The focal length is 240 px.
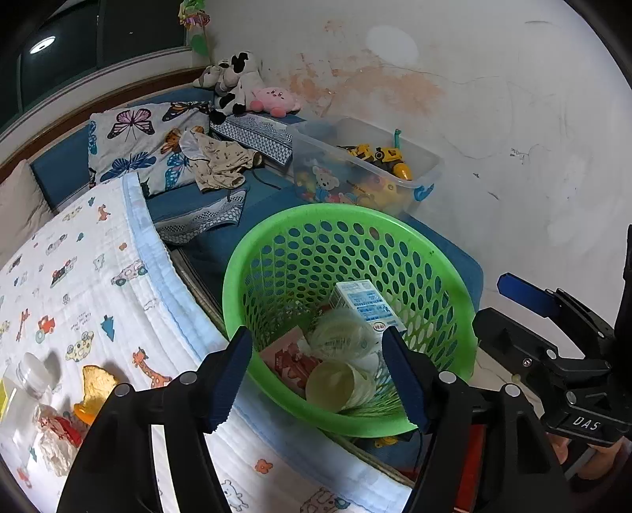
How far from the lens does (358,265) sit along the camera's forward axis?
0.37 metres

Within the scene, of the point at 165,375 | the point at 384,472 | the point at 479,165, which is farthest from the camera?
the point at 479,165

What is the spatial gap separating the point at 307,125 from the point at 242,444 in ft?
2.74

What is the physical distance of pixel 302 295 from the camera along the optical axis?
401 mm

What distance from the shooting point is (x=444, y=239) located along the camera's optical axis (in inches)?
31.10

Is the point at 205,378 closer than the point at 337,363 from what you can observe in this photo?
Yes

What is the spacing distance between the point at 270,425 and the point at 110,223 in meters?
0.34

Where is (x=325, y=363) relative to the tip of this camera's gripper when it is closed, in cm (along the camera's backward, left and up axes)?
(-16.0, -1.3, -8.5)

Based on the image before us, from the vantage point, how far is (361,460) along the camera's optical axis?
0.447 ft

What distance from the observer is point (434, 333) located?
0.28 meters

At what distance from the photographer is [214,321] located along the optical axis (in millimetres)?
197

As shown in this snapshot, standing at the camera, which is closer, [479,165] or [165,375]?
[165,375]

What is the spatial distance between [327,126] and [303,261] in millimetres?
689

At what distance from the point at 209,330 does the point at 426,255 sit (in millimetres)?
272

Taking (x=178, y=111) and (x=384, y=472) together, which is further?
(x=178, y=111)

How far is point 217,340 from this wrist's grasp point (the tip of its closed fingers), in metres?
0.10

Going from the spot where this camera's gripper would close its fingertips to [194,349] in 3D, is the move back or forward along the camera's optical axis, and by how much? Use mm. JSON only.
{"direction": "forward", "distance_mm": 46}

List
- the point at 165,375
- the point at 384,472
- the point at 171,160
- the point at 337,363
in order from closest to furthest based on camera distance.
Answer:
the point at 384,472 → the point at 165,375 → the point at 337,363 → the point at 171,160

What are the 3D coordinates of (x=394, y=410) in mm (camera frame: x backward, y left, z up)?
(-189, -73, -131)

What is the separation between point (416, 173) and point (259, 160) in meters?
0.61

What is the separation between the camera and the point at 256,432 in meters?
0.14

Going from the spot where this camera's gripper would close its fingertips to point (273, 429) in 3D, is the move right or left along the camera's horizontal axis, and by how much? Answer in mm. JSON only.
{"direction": "left", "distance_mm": 30}

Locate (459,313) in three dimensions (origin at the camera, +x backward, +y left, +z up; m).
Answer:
(-0.247, -0.169, -0.054)

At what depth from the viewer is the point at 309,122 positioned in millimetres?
712

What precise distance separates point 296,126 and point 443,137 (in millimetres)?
476

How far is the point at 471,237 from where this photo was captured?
2.412 feet

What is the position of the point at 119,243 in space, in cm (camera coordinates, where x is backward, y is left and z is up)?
(-23.5, 25.1, 3.2)
